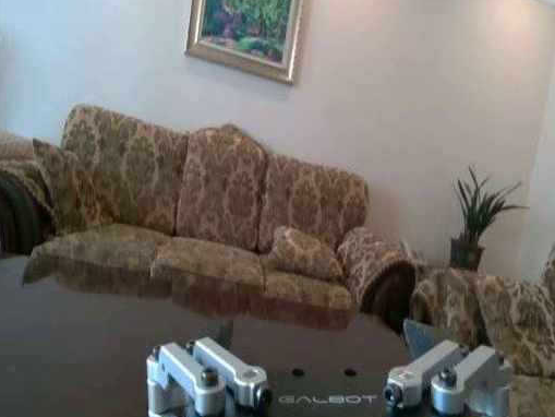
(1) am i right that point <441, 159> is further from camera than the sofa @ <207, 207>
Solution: Yes
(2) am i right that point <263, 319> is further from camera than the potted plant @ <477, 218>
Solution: No
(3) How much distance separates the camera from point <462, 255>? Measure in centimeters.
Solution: Seen from the camera, point <462, 255> lies at a depth of 270.1 cm.
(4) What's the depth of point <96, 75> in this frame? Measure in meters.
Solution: In camera coordinates, point <96, 75> has a depth of 2.556 m.
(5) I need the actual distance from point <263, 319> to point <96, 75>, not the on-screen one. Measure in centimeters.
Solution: Between point <263, 319> and point <96, 75>, the distance is 203.5 cm.
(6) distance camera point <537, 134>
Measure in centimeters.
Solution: The estimated depth of point <537, 134> from the camera is 297.3 cm.
